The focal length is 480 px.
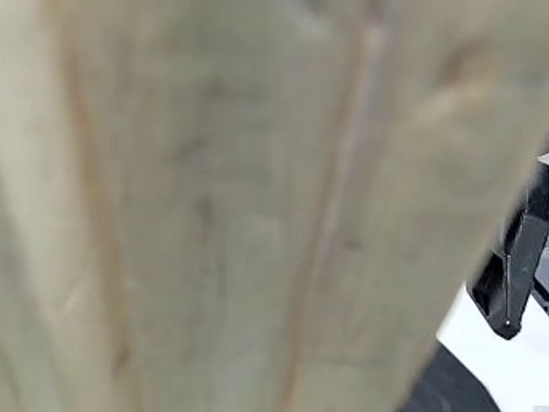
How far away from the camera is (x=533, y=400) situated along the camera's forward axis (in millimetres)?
409

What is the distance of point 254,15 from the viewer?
0.123ft

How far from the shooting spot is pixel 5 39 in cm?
3.5

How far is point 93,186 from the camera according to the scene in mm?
41

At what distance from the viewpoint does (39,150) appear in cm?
3.9

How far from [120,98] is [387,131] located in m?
0.023

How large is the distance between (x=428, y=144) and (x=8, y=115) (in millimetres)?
36

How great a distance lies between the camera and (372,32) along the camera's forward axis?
0.131 ft

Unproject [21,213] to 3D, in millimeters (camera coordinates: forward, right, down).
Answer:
(41, -23, 1)

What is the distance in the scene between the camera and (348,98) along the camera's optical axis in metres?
0.042

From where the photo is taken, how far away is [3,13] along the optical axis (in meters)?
0.034

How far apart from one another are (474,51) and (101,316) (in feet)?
0.134

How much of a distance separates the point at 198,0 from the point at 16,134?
0.019 m

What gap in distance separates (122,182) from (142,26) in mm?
13

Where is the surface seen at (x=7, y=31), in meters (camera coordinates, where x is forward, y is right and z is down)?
(0.035, -0.021, -0.014)

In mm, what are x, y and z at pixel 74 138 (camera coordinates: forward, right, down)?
(39, -17, -6)

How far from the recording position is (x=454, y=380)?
2.66 inches

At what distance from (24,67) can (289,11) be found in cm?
2.2
